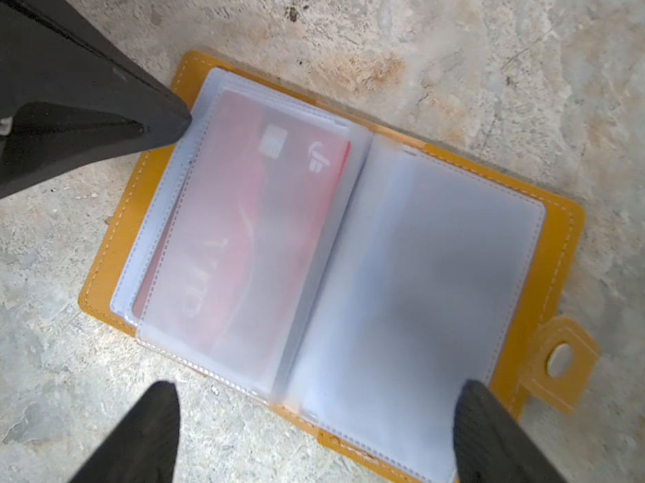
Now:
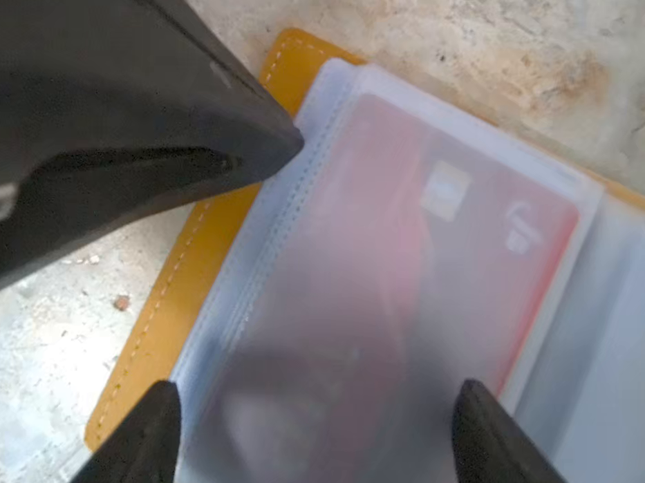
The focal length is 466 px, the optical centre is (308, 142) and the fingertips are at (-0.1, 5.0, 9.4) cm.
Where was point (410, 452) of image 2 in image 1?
[259, 295]
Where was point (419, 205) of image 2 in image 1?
[258, 151]
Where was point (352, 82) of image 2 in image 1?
[220, 82]
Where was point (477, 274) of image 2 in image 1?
[293, 187]
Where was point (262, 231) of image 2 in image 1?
[175, 174]
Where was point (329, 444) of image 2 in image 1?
[212, 295]
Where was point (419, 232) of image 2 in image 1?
[259, 166]
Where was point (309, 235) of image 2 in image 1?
[198, 174]
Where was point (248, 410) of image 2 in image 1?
[166, 280]
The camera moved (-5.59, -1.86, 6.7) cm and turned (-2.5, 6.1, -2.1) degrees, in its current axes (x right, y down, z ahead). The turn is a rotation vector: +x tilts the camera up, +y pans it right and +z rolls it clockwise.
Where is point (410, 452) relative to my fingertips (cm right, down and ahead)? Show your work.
Same point in image 1: (259, 295)
Lens distortion: small
With the camera's turn undone = (259, 295) rotated by (2.5, -6.1, 2.1) degrees = (204, 272)
Disparity in x = 204 - 410 = -206 px
Pixels from centre = 204 - 308 = -104 px
Depth = (focal length × move right - pixels from centre × move ahead) / disparity = (466 × (-5.59) - (-104) × 6.7) / (-206) = (-2604.94 - (-696.8)) / (-206) = -1908.14 / (-206) = 9.3 cm
Right of the camera ≈ 2.1 cm
Down from the camera ≈ 5.7 cm
From the fingertips = (right, down, depth) - fingertips = (2.1, 5.7, 9.3) - (-0.1, 5.0, 9.4) = (2.2, 0.7, -0.1) cm
If I closed now, would that point be between the fingertips? maybe
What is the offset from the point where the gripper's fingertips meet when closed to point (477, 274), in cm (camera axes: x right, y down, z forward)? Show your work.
Same point in image 1: (293, 187)
Lens distortion: small
With the camera's turn undone = (293, 187) rotated by (2.5, -6.1, 2.1) degrees = (242, 165)
Disparity in x = 242 - 477 = -235 px
Pixels from centre = 242 - 308 = -66 px
Depth = (focal length × move right - pixels from centre × move ahead) / disparity = (466 × (-5.59) - (-66) × 6.7) / (-235) = (-2604.94 - (-442.2)) / (-235) = -2162.74 / (-235) = 9.2 cm
Right of the camera ≈ 3.3 cm
Down from the camera ≈ 2.4 cm
From the fingertips = (right, down, depth) - fingertips = (3.3, 2.4, 9.2) - (-0.1, 5.0, 9.4) = (3.4, -2.6, -0.2) cm
If I closed now, would that point be between the fingertips? no
